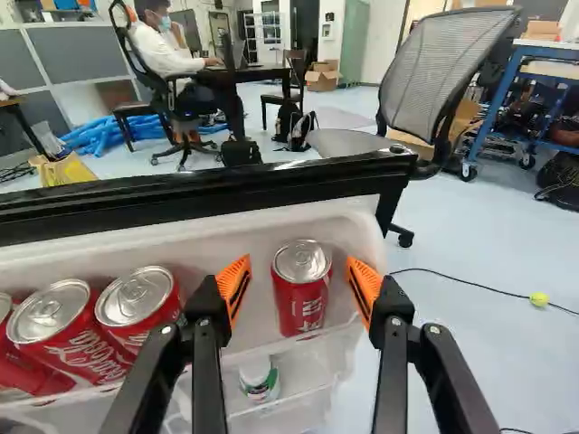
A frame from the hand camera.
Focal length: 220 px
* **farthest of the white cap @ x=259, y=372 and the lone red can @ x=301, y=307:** white cap
